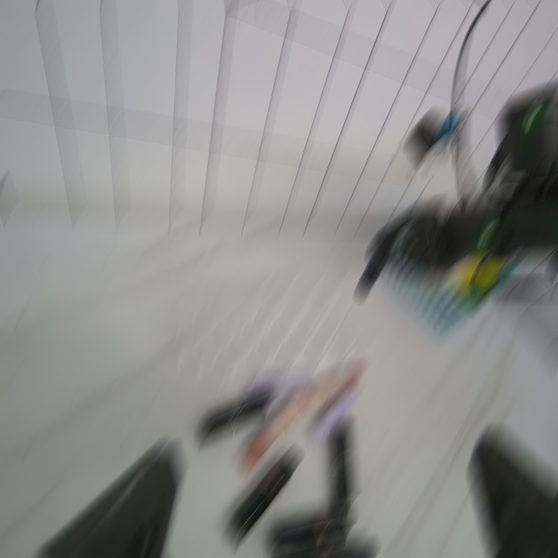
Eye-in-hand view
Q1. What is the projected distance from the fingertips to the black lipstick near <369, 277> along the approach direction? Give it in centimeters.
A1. 25.9

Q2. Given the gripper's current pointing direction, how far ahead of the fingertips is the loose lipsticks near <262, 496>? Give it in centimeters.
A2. 11.5

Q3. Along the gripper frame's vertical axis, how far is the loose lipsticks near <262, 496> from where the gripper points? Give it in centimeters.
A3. down by 21.5

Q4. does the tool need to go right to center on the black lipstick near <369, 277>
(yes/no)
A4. Yes

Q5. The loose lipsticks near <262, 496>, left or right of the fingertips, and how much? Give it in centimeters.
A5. left by 4.3

